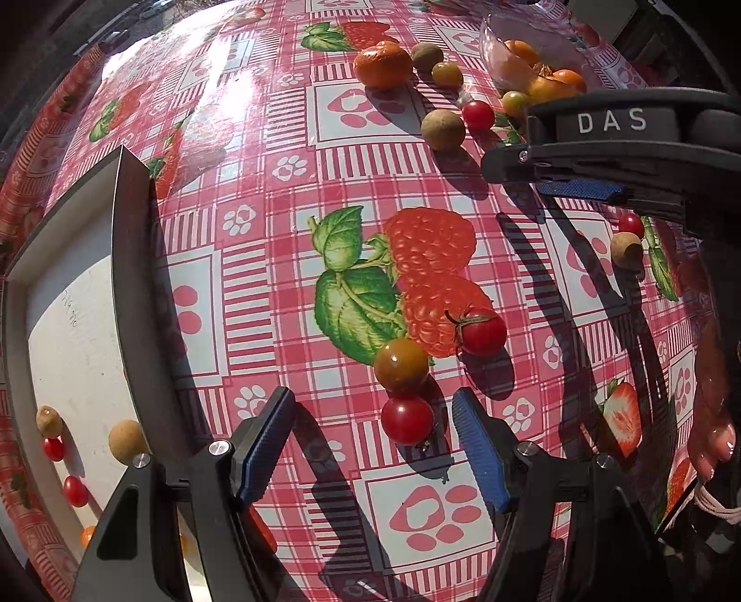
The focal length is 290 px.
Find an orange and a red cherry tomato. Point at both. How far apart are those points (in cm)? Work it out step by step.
Orange: pixel (389, 74), depth: about 13.1 cm
Red cherry tomato: pixel (407, 419), depth: about 11.0 cm
Offset in the image plane: about 19.2 cm
Depth offset = 13.1 - 11.0 = 2.1 cm
Distance = sqrt(offset in the image plane^2 + depth offset^2) = sqrt(19.2^2 + 2.1^2) = 19.3 cm
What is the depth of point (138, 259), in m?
0.113
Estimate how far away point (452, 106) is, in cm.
15.3
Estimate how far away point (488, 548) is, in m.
0.115
